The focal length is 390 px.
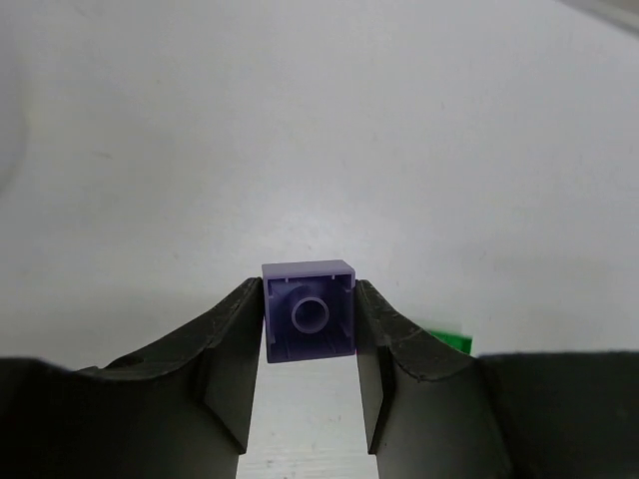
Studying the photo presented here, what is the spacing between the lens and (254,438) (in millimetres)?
279

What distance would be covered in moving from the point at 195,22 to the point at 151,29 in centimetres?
3.3

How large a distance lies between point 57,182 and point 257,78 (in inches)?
6.30

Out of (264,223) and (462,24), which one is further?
(462,24)

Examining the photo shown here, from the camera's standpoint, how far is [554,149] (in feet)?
1.34

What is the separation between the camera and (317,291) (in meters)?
0.14

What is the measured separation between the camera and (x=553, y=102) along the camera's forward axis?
0.41 m

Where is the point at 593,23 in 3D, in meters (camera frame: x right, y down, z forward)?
(0.314, -0.257, 0.448)

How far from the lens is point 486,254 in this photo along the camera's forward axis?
1.195 ft

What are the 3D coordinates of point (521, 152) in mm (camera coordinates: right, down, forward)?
(201, -94, 391)

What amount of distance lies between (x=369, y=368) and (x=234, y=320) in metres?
0.04

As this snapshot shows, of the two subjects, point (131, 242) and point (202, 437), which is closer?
point (202, 437)

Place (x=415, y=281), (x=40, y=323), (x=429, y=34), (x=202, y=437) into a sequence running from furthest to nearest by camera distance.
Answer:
(x=429, y=34), (x=415, y=281), (x=40, y=323), (x=202, y=437)

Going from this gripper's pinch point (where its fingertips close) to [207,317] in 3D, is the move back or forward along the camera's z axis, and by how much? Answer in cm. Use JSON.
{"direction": "back", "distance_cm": 4.6}

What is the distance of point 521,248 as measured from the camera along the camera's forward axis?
0.38m

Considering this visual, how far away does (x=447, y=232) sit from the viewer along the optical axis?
0.35 meters

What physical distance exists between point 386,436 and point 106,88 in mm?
293

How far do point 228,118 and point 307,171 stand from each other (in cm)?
7.2

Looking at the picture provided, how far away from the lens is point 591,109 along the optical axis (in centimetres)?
43.3

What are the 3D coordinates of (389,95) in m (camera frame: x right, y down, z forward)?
(0.060, -0.133, 0.345)

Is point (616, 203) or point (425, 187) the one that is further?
point (616, 203)

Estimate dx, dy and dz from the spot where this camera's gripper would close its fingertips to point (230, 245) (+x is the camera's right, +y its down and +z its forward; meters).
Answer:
(-0.062, -0.016, 0.137)

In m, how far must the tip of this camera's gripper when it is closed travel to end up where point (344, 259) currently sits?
0.17

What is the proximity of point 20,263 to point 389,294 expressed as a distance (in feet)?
0.86

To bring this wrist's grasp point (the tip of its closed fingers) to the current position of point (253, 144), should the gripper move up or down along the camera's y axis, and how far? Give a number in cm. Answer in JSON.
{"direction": "up", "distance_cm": 9.4}

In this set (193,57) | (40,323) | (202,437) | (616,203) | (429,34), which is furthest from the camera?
(616,203)

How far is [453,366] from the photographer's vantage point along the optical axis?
0.222ft
